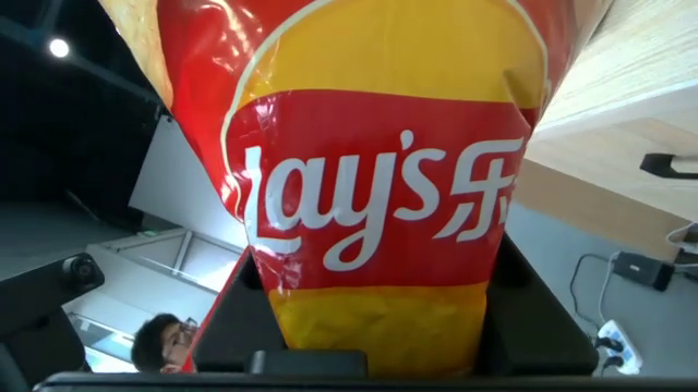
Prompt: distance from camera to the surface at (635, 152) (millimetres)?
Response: Around 252 millimetres

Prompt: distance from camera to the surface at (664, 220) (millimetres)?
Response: Around 1233 millimetres

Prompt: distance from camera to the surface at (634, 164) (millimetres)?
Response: Around 282 millimetres

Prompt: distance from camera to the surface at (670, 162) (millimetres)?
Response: Around 241 millimetres

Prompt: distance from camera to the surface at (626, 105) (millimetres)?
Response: Around 215 millimetres

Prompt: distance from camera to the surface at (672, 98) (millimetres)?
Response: Around 181 millimetres

